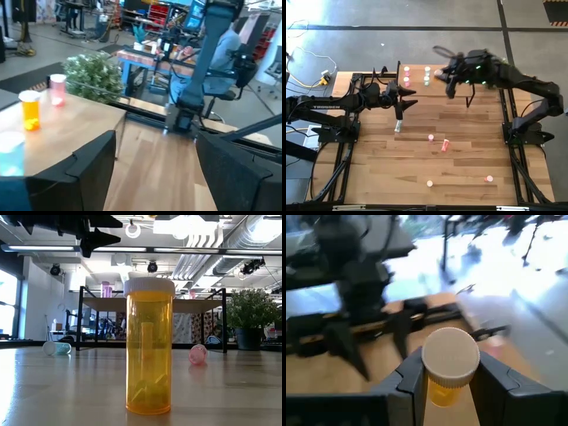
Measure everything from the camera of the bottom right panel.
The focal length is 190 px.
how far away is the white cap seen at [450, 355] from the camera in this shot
8.3 centimeters from the camera.
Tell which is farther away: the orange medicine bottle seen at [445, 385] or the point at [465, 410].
The point at [465, 410] is further away.
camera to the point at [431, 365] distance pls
Estimated at 8.1 centimeters.
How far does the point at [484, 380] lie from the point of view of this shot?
Roughly 7.7 centimeters from the viewpoint.
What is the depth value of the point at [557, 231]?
The depth is 389.8 centimeters.
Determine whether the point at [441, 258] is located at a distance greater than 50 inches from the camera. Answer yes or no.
yes
